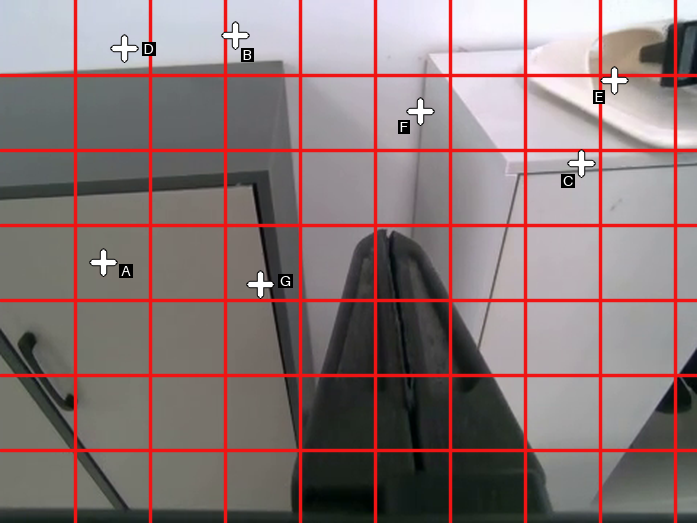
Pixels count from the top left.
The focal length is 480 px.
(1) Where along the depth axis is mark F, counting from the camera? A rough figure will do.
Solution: approx. 0.58 m
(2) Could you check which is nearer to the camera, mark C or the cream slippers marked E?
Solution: mark C
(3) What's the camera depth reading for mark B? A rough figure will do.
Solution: approx. 0.51 m
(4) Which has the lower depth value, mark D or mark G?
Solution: mark G
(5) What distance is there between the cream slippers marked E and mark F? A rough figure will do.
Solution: approx. 0.21 m
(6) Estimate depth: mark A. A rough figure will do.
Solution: approx. 0.36 m
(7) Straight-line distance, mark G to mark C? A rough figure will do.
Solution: approx. 0.26 m
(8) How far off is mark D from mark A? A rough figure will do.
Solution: approx. 0.28 m
